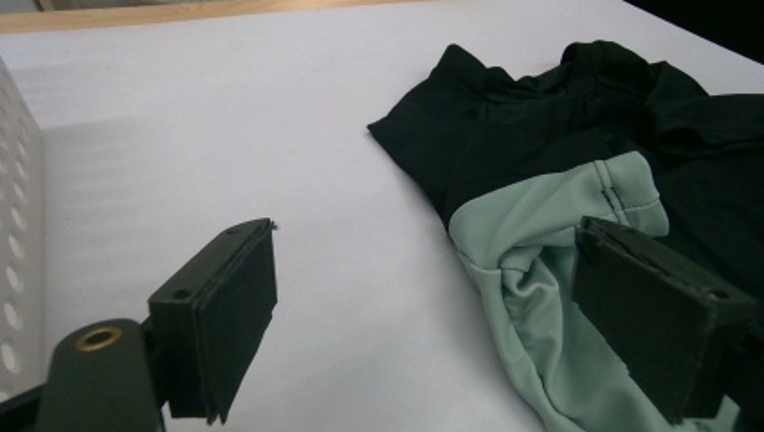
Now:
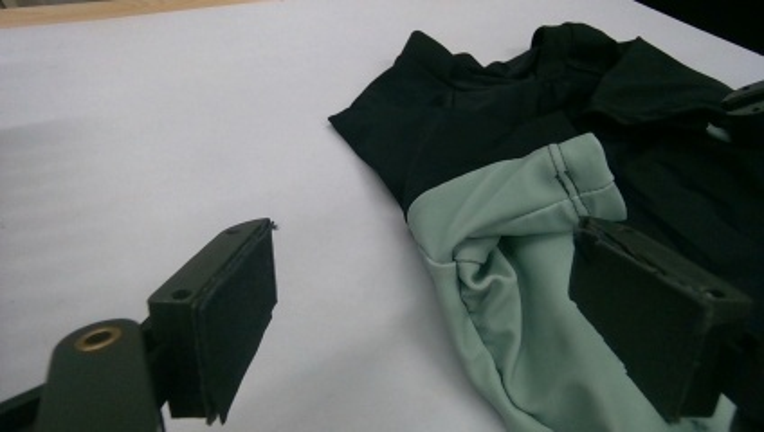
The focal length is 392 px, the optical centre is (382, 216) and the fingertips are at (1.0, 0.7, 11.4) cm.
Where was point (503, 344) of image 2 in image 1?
[545, 350]
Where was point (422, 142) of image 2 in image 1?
[462, 153]
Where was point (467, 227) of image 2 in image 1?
[514, 237]
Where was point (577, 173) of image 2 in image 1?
[623, 189]
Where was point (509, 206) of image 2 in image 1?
[555, 218]
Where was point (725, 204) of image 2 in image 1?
[758, 223]
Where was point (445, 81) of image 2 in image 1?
[479, 94]
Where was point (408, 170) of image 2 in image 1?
[449, 179]
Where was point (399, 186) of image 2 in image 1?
[441, 195]
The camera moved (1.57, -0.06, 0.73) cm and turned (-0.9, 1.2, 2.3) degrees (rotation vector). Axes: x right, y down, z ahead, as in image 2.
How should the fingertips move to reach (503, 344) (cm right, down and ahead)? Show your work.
In image 1: (545, 350)
Lens distortion: small
Corrected for the turn = (545, 350) rotated by (0.9, -1.2, -2.3) degrees = (540, 336)
Parallax in x = 540 - 503 = 37 px
Pixels from centre = 540 - 382 = 158 px
Depth = (focal length * move right - pixels from centre * move ahead) / parallax = (392 * 1.57 - 158 * 0.73) / 37 = (615.44 - 115.34) / 37 = 500.1 / 37 = 13.5 cm
Right of the camera = (x - centre x) * depth / focal length = (503 - 382) * 13.5 / 392 = 4.2 cm
Down from the camera = (y - centre y) * depth / focal length = (344 - 216) * 13.5 / 392 = 4.4 cm
From the fingertips = (right, down, depth) - fingertips = (4.2, 4.4, 13.5) - (1.0, 0.7, 11.4) = (3.2, 3.7, 2.1) cm
Between the fingers? no
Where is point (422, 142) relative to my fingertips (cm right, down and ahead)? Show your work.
In image 1: (462, 153)
Lens distortion: small
Corrected for the turn = (462, 153) rotated by (0.9, -1.2, -2.3) degrees = (451, 144)
Parallax in x = 451 - 422 = 29 px
Pixels from centre = 451 - 382 = 69 px
Depth = (focal length * move right - pixels from centre * move ahead) / parallax = (392 * 1.57 - 69 * 0.73) / 29 = (615.44 - 50.37) / 29 = 565.07 / 29 = 19.5 cm
Right of the camera = (x - centre x) * depth / focal length = (422 - 382) * 19.5 / 392 = 2.0 cm
Down from the camera = (y - centre y) * depth / focal length = (142 - 216) * 19.5 / 392 = -3.7 cm
From the fingertips = (right, down, depth) - fingertips = (2.0, -3.7, 19.5) - (1.0, 0.7, 11.4) = (1.0, -4.4, 8.1) cm
Between the fingers? no
